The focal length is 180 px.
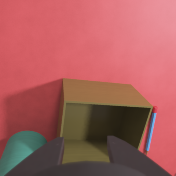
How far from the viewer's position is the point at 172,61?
0.277 meters

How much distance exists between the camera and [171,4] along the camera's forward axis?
242mm

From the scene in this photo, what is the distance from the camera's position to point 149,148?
345mm

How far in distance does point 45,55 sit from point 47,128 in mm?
122

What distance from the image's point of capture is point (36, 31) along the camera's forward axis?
23.0cm

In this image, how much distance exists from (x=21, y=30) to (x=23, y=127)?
0.149 meters

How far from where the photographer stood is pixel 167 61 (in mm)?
275

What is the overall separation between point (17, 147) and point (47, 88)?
9.4cm

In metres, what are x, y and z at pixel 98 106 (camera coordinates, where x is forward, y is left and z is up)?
(0.285, -0.017, -0.030)

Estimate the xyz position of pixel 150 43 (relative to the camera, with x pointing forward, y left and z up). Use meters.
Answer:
(0.260, -0.093, 0.066)

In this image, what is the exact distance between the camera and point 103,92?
0.233 m

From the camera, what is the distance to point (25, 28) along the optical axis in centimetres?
22.6

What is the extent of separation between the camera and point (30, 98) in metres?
0.264

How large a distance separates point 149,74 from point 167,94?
54 millimetres

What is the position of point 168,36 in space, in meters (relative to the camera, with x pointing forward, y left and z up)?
(0.260, -0.121, 0.077)

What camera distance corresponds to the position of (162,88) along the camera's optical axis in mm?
294
